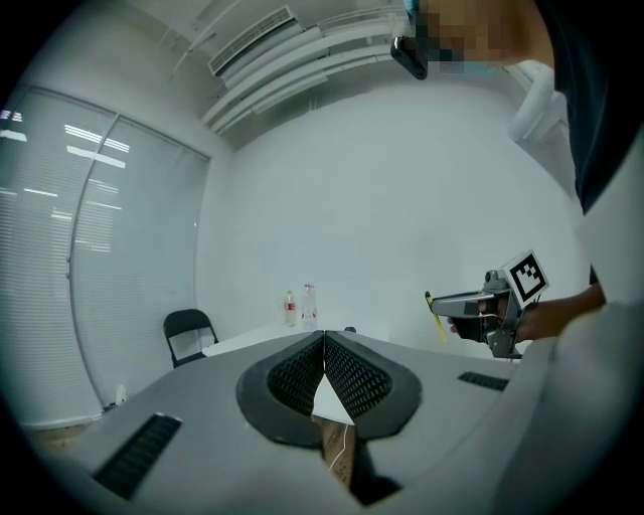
depth reading for point (356, 248) - 91.1 centimetres
point (281, 251) to point (274, 292) dist - 31.7 centimetres
real distance point (243, 286) to point (228, 212) - 84.3 centimetres
closest to lens, point (359, 297) or point (228, 212) - point (359, 297)
sensor-to-point (281, 251) distance - 113.2 centimetres
3D distance between point (359, 297) and point (220, 241) - 153.2 centimetres
